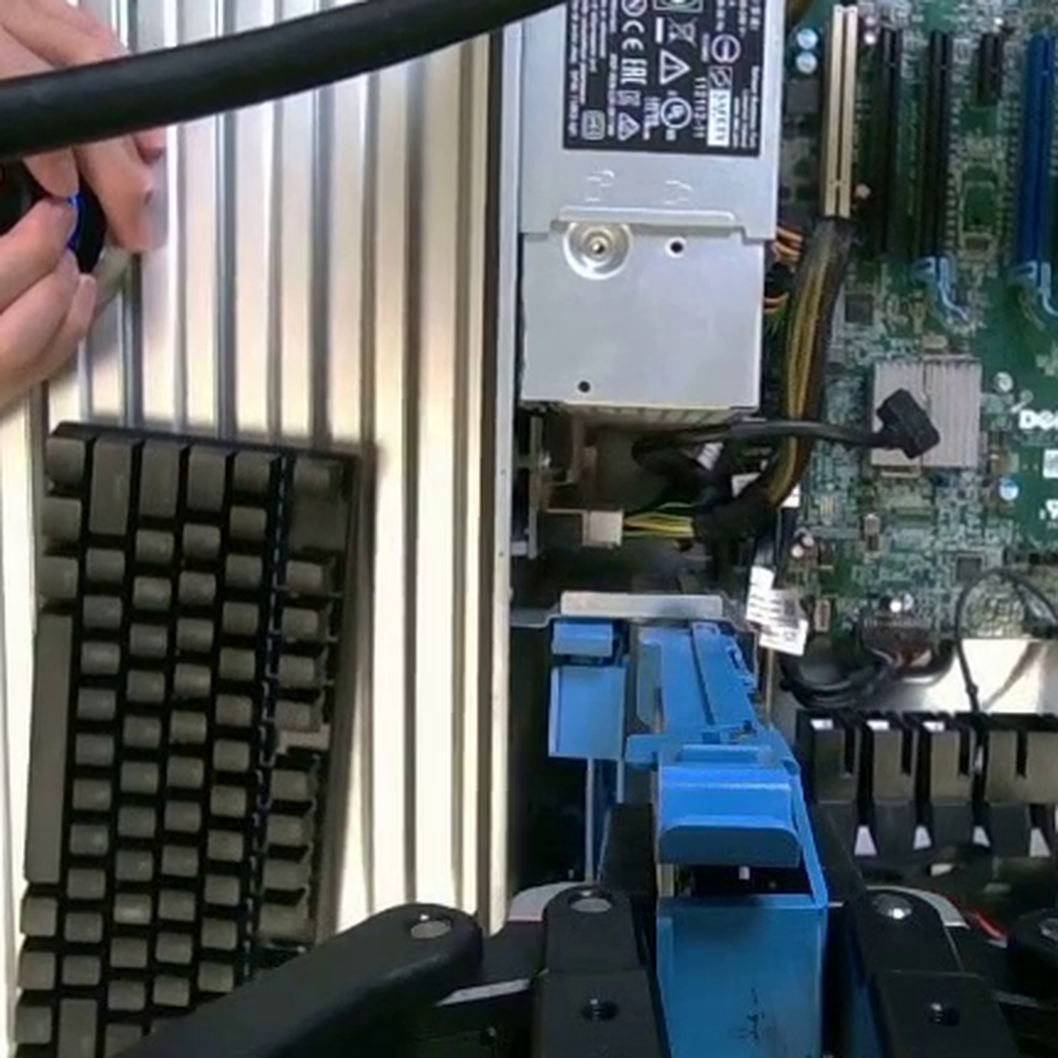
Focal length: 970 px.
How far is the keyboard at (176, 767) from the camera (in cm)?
39.6
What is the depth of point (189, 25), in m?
0.401
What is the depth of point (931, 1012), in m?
0.089
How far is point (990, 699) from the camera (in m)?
0.429
